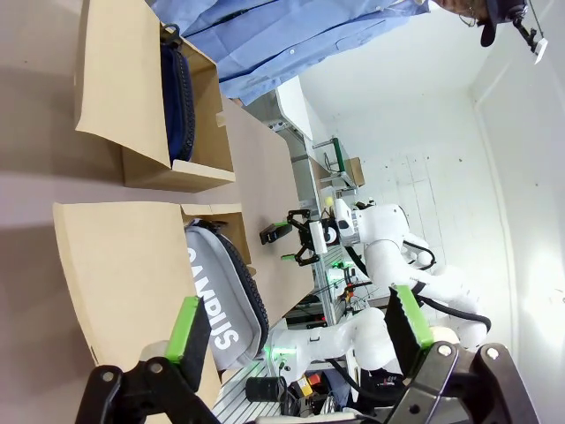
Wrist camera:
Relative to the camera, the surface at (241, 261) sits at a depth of 40.7 cm.
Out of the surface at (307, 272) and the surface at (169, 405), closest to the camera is the surface at (169, 405).
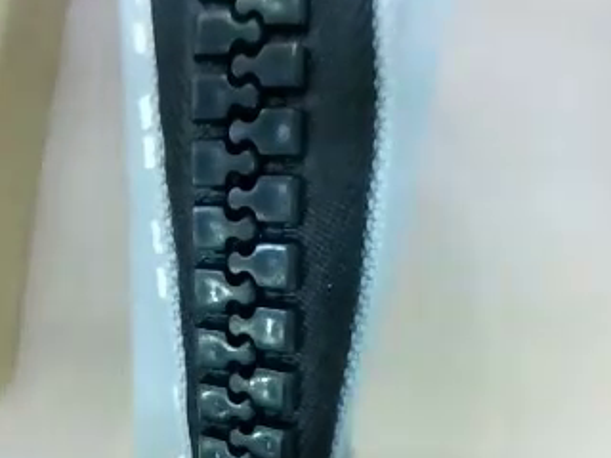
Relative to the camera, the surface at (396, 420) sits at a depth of 28.0 cm.
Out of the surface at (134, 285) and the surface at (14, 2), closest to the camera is the surface at (14, 2).
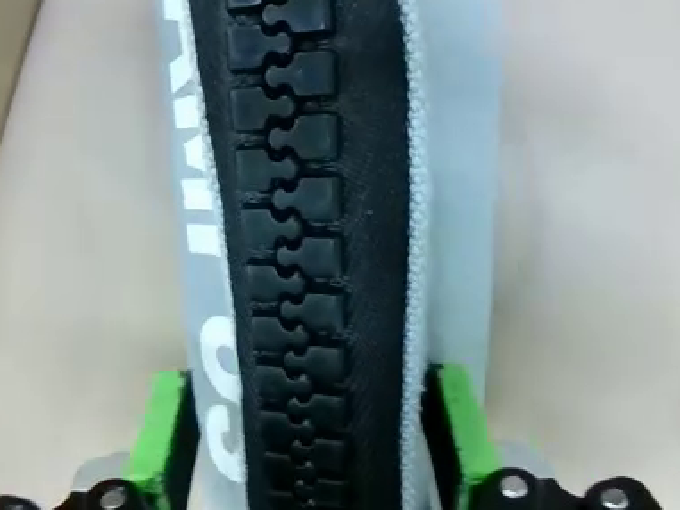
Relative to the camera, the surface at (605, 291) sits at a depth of 18.2 cm.
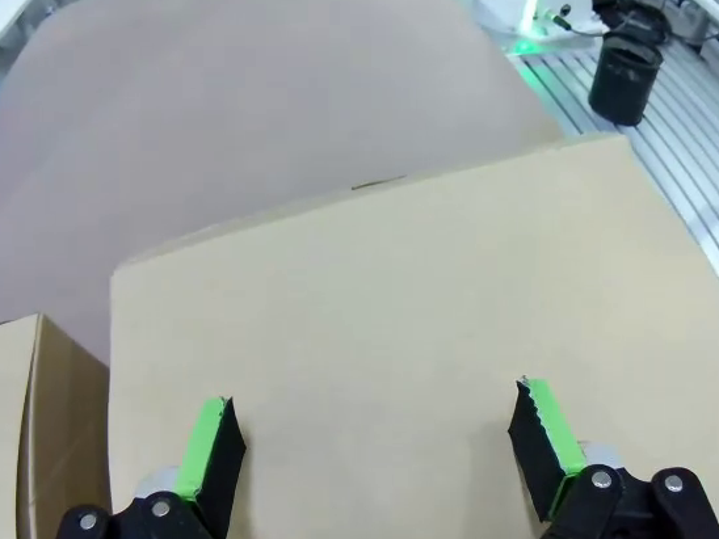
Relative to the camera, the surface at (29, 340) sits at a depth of 16.4 cm.
